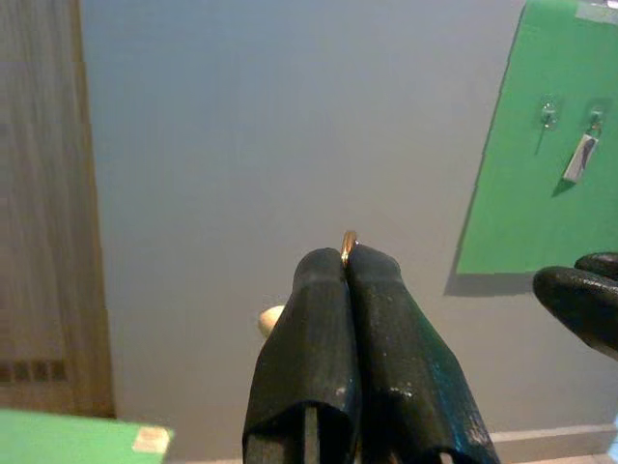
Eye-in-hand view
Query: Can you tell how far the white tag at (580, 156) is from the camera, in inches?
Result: 25.1 inches.
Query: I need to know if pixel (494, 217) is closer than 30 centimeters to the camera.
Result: No.
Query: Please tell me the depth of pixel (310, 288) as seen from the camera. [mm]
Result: 72 millimeters.
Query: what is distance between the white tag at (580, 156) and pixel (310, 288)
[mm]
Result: 727 millimeters.
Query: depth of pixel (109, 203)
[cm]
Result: 53.6 centimeters.
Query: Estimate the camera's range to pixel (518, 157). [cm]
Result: 61.9 centimeters.
